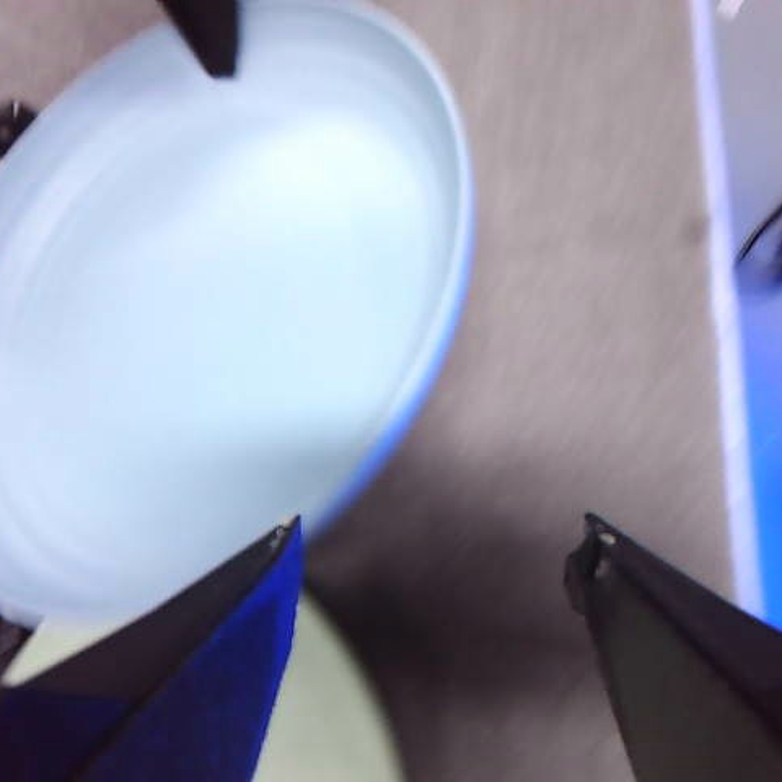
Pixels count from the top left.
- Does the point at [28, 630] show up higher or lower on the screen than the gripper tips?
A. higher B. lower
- B
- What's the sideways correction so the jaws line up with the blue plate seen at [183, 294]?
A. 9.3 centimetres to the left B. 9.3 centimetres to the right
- A
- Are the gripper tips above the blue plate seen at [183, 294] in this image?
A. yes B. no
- B
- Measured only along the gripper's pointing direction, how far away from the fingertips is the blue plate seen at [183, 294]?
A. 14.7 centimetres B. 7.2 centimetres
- A
